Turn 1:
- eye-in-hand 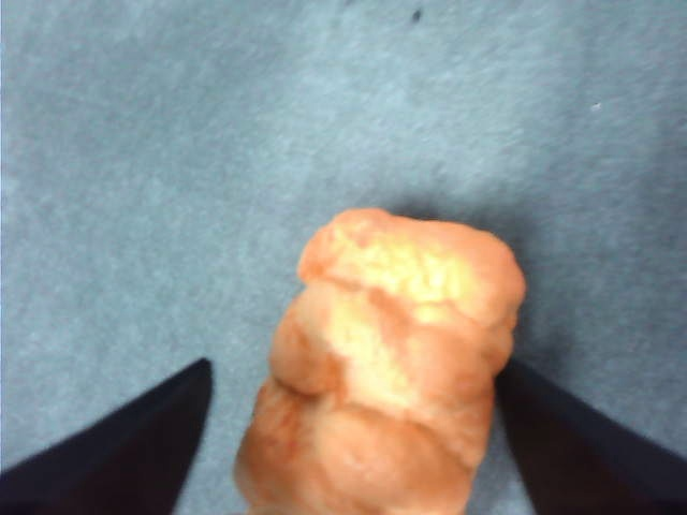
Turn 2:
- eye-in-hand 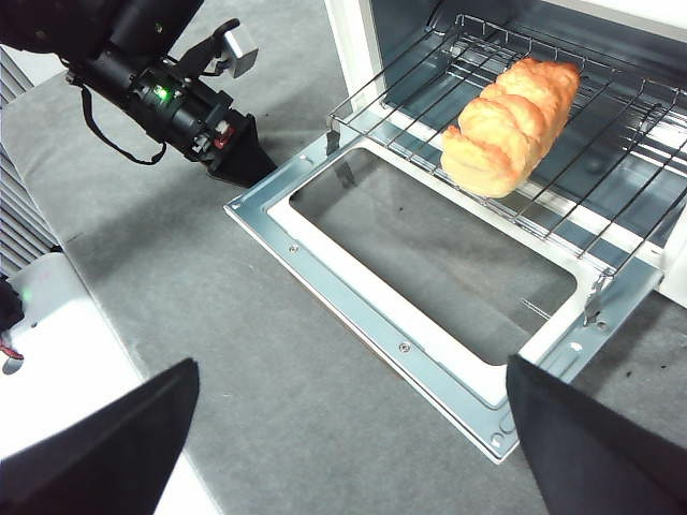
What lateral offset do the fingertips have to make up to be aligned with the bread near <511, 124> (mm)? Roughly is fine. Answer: 96 right
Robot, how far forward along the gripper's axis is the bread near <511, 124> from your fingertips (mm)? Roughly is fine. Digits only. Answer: 198
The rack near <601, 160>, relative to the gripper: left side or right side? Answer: right
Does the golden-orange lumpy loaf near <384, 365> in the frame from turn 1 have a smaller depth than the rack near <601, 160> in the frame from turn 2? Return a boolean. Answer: true
